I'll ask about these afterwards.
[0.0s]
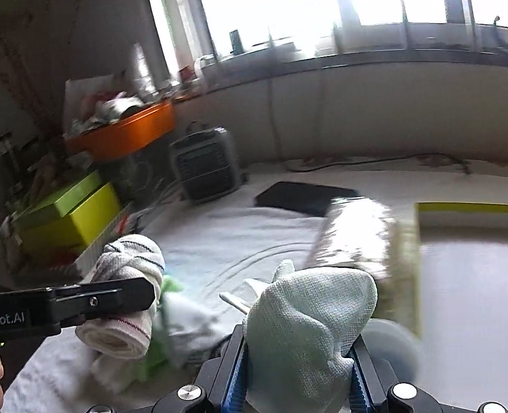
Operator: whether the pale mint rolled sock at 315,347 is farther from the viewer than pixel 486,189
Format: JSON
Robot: {"answer": false}
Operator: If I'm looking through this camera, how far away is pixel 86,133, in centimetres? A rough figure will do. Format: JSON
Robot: {"answer_cm": 63}
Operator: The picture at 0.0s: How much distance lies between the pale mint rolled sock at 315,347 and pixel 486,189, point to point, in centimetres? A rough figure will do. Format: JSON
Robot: {"answer_cm": 46}
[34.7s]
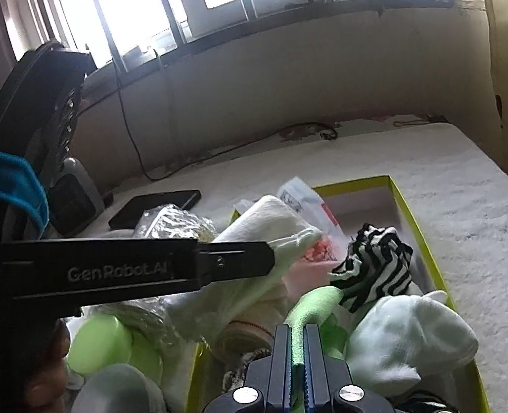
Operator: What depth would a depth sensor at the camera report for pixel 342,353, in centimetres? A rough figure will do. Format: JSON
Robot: {"answer_cm": 13}
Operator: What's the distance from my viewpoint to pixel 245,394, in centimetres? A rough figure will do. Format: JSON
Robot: {"answer_cm": 7}
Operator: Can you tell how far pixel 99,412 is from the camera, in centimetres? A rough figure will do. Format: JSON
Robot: {"answer_cm": 12}
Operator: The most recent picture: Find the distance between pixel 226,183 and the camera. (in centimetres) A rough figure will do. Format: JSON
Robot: {"answer_cm": 43}
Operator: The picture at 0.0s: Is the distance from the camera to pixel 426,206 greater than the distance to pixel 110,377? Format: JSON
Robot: {"answer": true}
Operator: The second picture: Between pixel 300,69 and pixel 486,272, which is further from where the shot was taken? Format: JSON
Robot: {"answer": "pixel 300,69"}
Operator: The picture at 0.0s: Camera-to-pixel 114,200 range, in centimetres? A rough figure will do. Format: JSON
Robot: {"answer_cm": 65}
